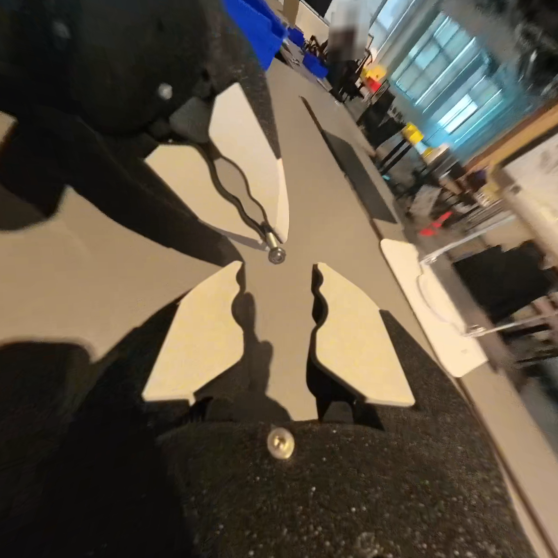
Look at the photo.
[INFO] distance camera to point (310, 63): 278 centimetres.
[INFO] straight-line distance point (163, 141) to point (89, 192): 9 centimetres.
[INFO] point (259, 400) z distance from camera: 16 centimetres.
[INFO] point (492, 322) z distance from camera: 261 centimetres.
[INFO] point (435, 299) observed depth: 38 centimetres.
